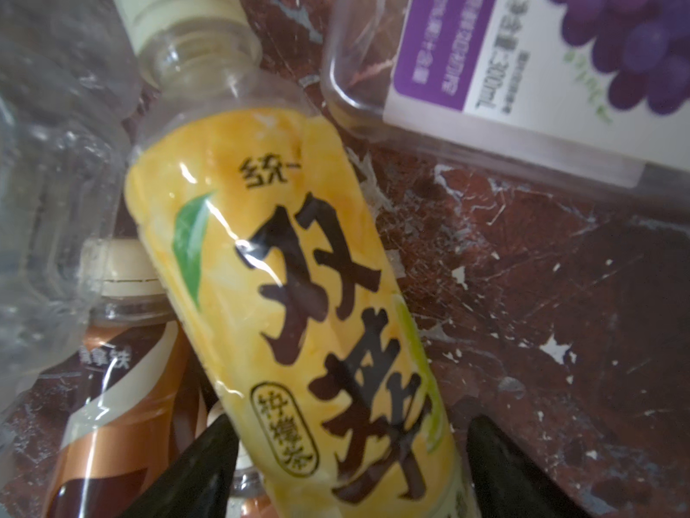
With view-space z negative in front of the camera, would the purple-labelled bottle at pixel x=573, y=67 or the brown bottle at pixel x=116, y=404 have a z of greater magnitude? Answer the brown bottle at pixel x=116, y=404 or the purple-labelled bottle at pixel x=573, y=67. the brown bottle
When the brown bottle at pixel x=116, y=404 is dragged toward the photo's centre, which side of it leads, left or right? right
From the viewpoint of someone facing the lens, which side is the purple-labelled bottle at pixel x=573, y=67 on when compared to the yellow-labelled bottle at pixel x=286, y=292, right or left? left
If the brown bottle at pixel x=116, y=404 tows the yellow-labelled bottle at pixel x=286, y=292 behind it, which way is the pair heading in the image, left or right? left
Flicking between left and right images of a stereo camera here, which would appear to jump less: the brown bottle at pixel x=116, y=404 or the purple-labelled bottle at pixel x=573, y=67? the brown bottle
